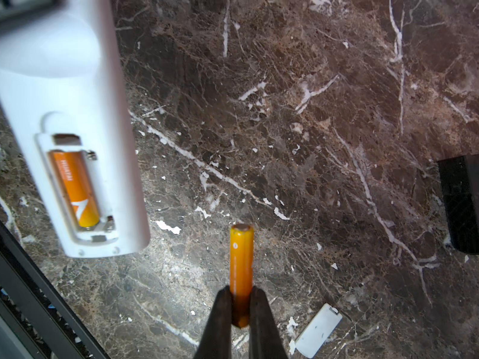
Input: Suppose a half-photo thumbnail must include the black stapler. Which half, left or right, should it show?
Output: right
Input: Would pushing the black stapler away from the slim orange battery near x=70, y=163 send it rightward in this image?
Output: yes
